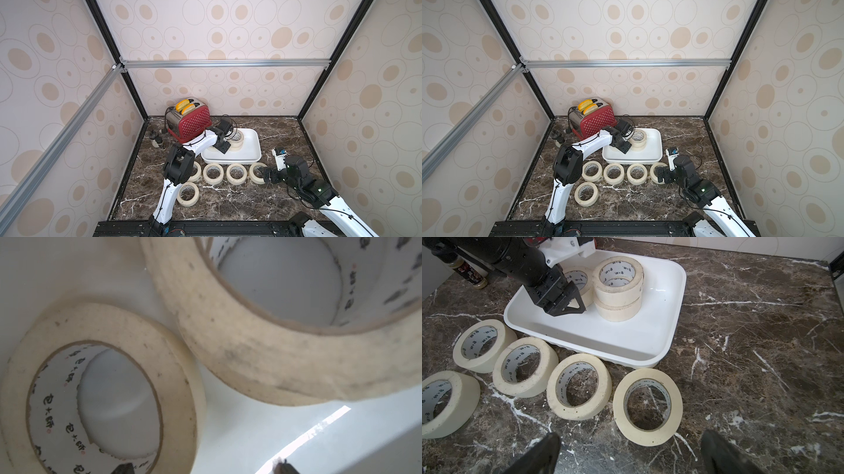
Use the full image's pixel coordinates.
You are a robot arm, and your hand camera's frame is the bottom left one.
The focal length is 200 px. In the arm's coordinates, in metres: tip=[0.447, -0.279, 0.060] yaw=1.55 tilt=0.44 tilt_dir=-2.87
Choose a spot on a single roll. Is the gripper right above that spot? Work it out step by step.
Single roll: at (24, 399)
Where the gripper would land: (212, 435)
Error right in the image: about -0.101 m
Error up in the image: about 0.029 m
Image right, in the arm's axes = (cos(yaw), sin(yaw)) = (cos(1.55), sin(1.55)) = (0.021, 1.000)
Image up, in the arm's axes = (-sin(yaw), cos(yaw)) = (-1.000, 0.021)
Move = error right * image right + error up * image up = -0.101 * (0.021, 1.000) + 0.029 * (-1.000, 0.021) = (-0.031, -0.100) m
New position = tip + move = (0.447, -0.279) + (-0.031, -0.100) = (0.416, -0.379) m
Length of the move = sqrt((-0.031)^2 + (-0.100)^2) = 0.105 m
Lined up (within 0.02 m)? 0.105 >= 0.02, so no
